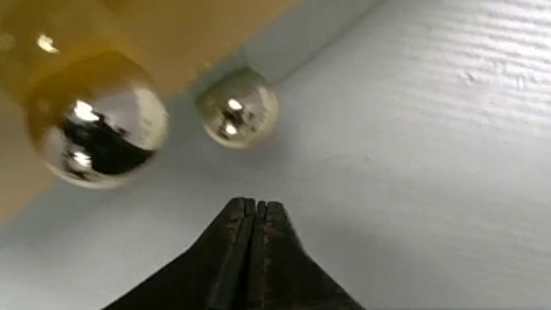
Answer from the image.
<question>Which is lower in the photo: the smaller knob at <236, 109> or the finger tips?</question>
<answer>the finger tips</answer>
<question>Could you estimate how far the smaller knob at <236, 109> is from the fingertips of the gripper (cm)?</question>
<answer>4 centimetres</answer>
